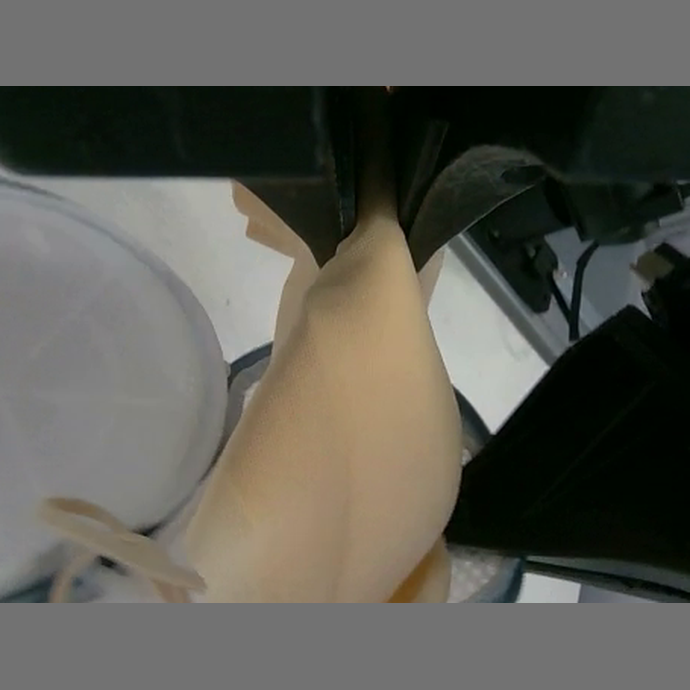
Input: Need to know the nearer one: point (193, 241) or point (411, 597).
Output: point (411, 597)
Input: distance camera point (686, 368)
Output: 13.4 centimetres
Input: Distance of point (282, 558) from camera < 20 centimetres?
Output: yes
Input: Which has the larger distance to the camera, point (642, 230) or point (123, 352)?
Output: point (642, 230)
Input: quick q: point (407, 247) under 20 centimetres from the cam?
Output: yes
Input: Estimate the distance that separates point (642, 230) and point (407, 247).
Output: 37.3 centimetres
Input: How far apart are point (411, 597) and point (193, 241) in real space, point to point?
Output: 22.0 centimetres
